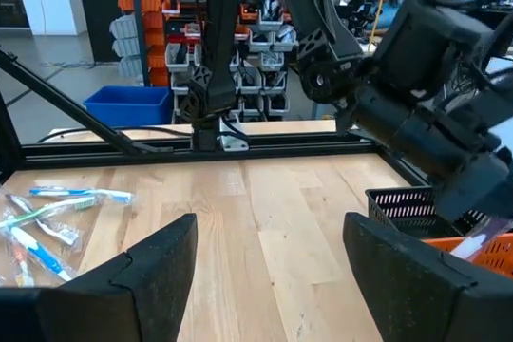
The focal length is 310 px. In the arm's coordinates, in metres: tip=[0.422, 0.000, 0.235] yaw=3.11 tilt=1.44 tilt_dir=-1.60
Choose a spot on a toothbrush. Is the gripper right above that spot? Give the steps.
Toothbrush: pixel (66, 236)
Where the gripper would land: below the image
Gap right in the image ≈ -0.256 m
Gap up in the image ≈ 0.245 m
Image right, in the arm's axes = (cos(yaw), sin(yaw)) = (cos(3.11), sin(3.11)) = (-1.000, 0.032)
Image up, in the arm's axes = (-sin(yaw), cos(yaw)) = (-0.032, -1.000)
Move = gap right × image right + gap up × image up = -0.256 × (-1.000, 0.032) + 0.245 × (-0.032, -1.000) = (0.248, -0.253) m
New position = tip + move = (0.422, 0.000) + (0.248, -0.253) = (0.670, -0.253) m
Length of the move = √(0.248² + (-0.253)²) = 0.354 m
Lined up (within 0.02 m)? 0.354 ≥ 0.02, so no
